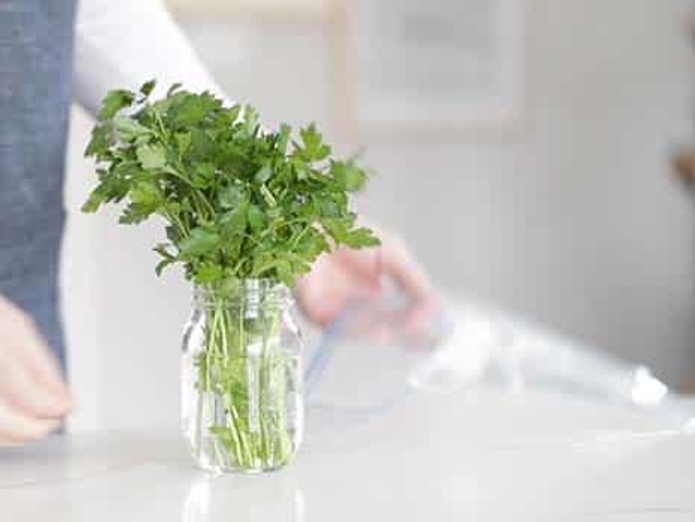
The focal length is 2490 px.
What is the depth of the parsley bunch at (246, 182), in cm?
159.0
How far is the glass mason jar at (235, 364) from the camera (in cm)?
162.4
